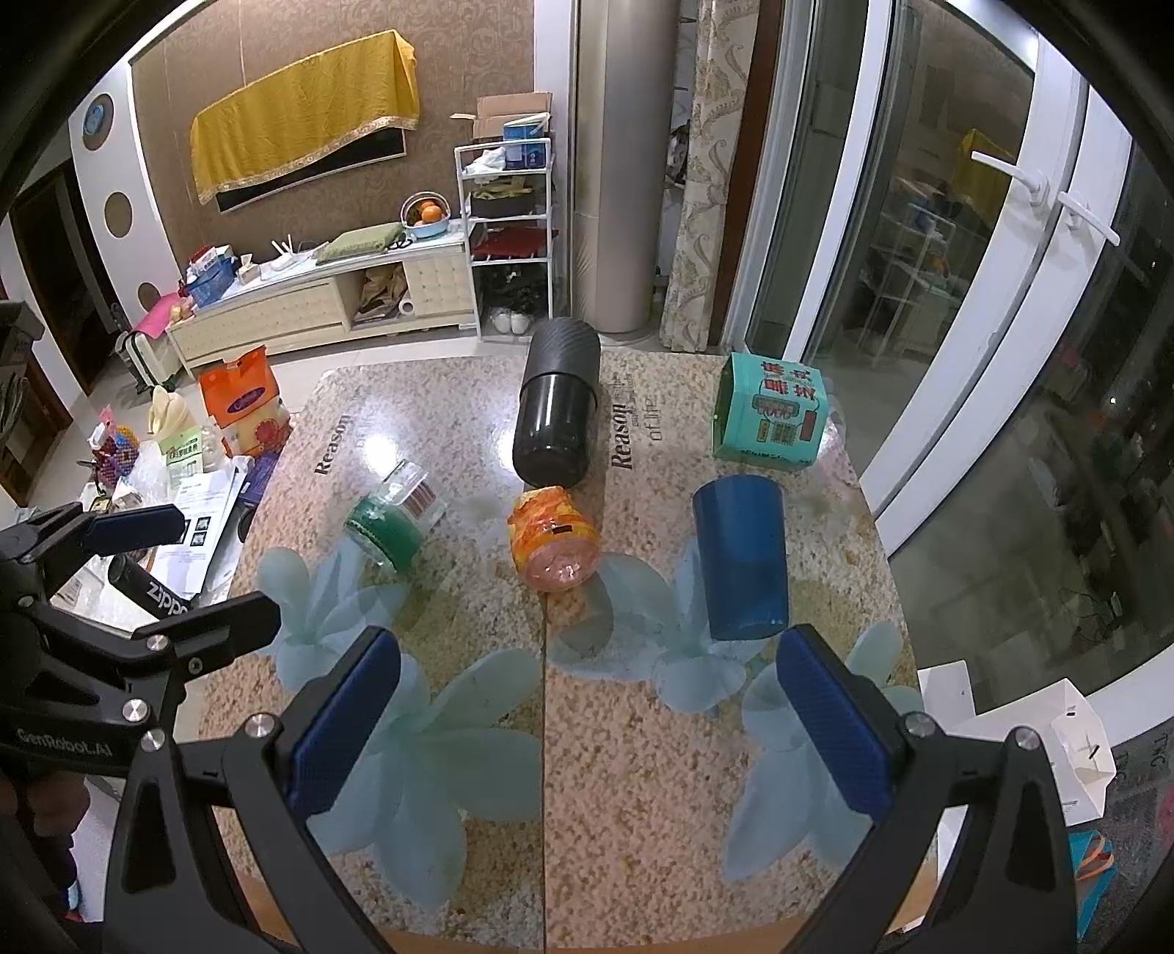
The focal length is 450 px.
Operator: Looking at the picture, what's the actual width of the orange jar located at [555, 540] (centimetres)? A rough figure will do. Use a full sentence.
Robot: The orange jar located at [555, 540] is approximately 6 cm in width.
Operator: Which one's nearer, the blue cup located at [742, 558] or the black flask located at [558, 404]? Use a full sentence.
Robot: Checking the blue cup located at [742, 558] against the black flask located at [558, 404], the one with less depth is the blue cup.
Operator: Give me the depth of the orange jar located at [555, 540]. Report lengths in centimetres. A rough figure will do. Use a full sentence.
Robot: The orange jar located at [555, 540] lies at roughly 31 cm from the camera.
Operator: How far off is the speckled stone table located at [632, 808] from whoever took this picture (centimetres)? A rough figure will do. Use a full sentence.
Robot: The speckled stone table located at [632, 808] sits 26 cm from the camera.
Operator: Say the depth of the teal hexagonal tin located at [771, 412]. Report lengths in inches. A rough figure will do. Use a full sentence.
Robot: The estimated depth of the teal hexagonal tin located at [771, 412] from the camera is 14 in.
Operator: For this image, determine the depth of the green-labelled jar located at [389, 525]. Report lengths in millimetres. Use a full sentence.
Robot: From where the picture was taken, the green-labelled jar located at [389, 525] is about 326 mm away.
